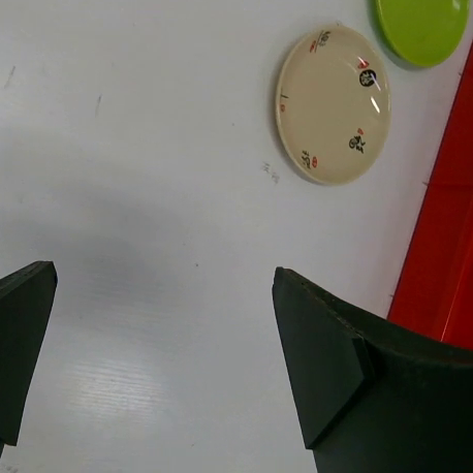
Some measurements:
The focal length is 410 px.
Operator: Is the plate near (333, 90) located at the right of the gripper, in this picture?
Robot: yes
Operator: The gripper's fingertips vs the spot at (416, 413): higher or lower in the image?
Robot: higher
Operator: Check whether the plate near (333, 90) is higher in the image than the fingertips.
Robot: yes
